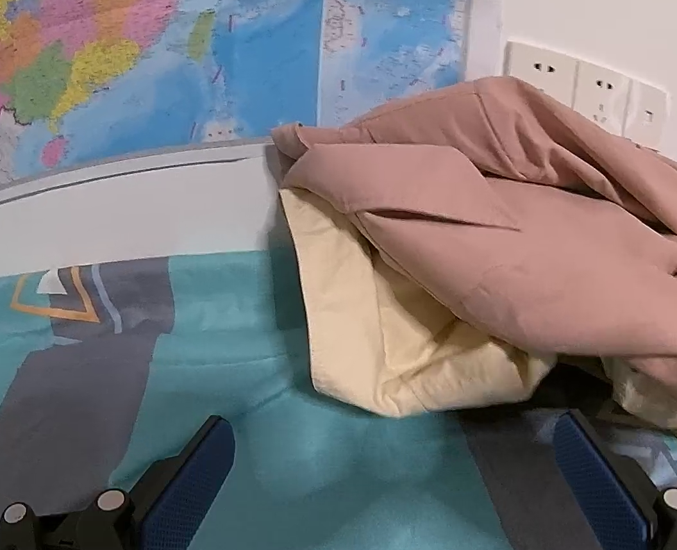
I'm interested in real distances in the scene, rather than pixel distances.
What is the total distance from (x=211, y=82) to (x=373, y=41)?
144 mm

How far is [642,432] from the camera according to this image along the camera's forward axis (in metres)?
0.216

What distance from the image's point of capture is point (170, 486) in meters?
0.075

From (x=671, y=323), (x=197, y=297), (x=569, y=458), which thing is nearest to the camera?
(x=569, y=458)

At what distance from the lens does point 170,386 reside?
0.969ft

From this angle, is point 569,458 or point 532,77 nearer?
point 569,458

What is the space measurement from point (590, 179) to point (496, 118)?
0.271ft

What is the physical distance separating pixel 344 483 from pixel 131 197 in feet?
1.092

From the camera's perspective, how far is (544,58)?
11.71 inches

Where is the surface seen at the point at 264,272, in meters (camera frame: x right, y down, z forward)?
(-0.075, -0.003, 0.395)

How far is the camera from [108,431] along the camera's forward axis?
10.08 inches

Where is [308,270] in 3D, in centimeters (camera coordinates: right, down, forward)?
(-1.8, -0.3, 23.7)

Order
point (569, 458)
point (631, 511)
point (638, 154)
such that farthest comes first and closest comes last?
point (638, 154), point (569, 458), point (631, 511)

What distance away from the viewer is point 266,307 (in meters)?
0.401

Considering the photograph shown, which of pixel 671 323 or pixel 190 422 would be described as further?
pixel 190 422

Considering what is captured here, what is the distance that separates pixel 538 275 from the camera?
7.17 inches

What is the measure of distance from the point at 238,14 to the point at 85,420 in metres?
0.354

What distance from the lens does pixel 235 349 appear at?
33.6 centimetres

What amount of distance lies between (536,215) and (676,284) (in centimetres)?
10.4

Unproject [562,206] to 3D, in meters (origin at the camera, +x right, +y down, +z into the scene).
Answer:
(0.144, -0.048, 0.227)

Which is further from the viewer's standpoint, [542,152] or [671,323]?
[542,152]

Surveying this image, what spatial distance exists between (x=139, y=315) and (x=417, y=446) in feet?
1.043

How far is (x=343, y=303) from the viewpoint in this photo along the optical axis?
23.0cm
